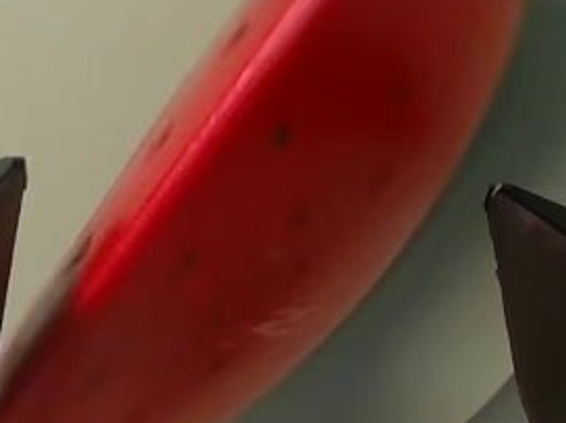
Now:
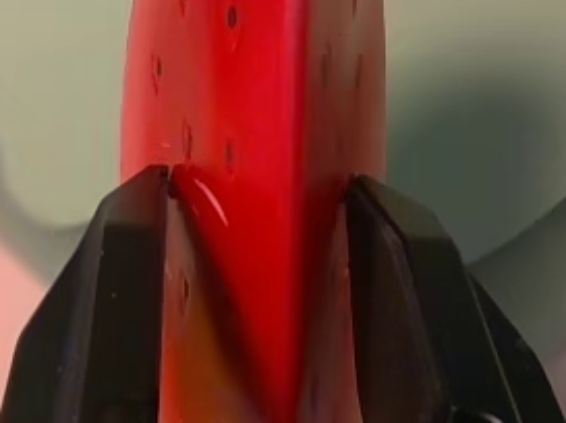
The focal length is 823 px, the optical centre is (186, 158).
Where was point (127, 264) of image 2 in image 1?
on the gripper
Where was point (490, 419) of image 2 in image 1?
on the gripper
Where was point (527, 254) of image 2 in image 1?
[517, 406]
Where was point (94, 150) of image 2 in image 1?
hidden
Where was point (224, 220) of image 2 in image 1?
out of view
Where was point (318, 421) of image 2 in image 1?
on the gripper
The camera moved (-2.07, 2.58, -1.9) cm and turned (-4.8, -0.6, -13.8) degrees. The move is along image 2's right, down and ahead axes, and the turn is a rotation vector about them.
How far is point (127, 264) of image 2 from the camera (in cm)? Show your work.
Match in image 1: it moves with the camera, so can't triangulate
Depth by eye ≈ 9.6 cm
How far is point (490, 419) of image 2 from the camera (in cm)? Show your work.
Match in image 1: it moves with the camera, so can't triangulate
Depth by eye ≈ 7.8 cm
